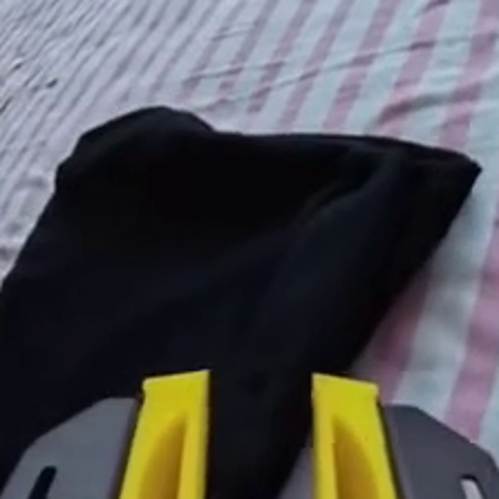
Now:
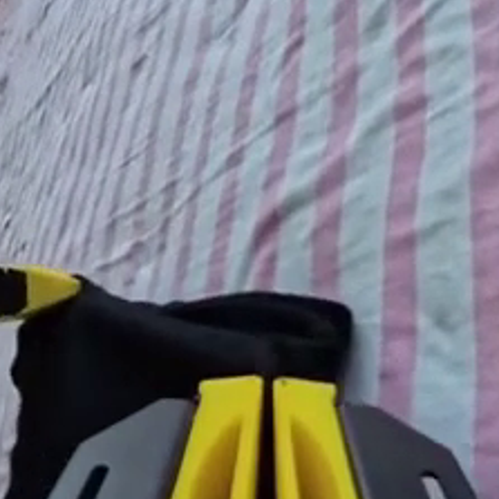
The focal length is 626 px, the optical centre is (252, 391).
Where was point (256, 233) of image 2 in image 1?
[379, 112]
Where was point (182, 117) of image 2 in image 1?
[296, 19]
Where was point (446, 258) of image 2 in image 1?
out of view
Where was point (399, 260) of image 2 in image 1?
out of view
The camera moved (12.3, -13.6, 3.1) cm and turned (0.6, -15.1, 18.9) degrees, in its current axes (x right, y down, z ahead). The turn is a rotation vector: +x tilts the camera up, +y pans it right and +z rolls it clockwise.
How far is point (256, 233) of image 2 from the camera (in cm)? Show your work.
Same point in image 1: (379, 112)
Lens distortion: too large to triangulate
Estimated depth ≈ 35.4 cm
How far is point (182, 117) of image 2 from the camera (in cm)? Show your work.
Same point in image 1: (296, 19)
Lens distortion: too large to triangulate
Estimated depth ≈ 49.6 cm
